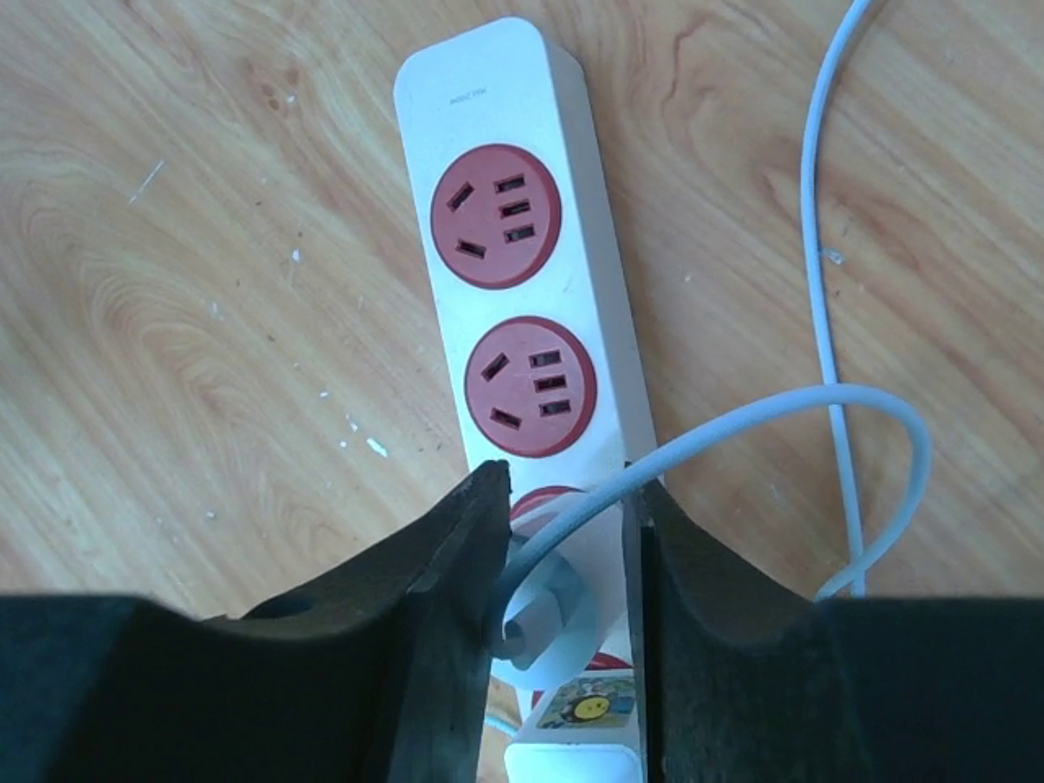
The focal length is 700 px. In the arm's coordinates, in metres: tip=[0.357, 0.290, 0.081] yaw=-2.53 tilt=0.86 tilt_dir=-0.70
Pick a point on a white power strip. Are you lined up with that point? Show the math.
White power strip: at (499, 142)
Spot straight below the gripper: (604, 459)
Error right in the image ≈ -0.026 m
Error up in the image ≈ 0.081 m
Image right, in the arm's axes = (cos(yaw), sin(yaw)) = (cos(-2.53), sin(-2.53)) = (-0.819, -0.574)
Image up, in the arm's axes = (-sin(yaw), cos(yaw)) = (0.574, -0.819)
Move = error right * image right + error up * image up = -0.026 * (-0.819, -0.574) + 0.081 * (0.574, -0.819) = (0.068, -0.051) m
Goal = tip + move = (0.357, 0.290) + (0.068, -0.051) = (0.425, 0.239) m
Distance to move = sqrt(0.068^2 + (-0.051)^2) = 0.085 m
Lined up (within 0.02 m)? 0.085 >= 0.02, so no
